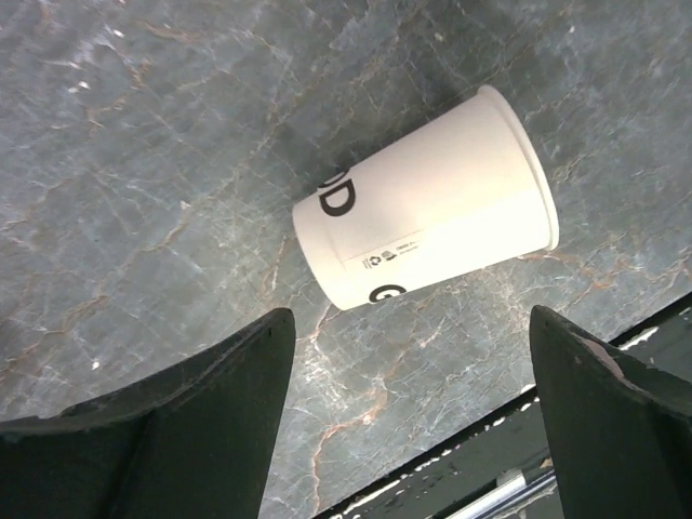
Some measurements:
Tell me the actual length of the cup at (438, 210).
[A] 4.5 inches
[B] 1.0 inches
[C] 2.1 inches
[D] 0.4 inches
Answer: [A] 4.5 inches
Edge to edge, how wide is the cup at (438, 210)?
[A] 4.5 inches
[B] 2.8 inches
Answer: [B] 2.8 inches
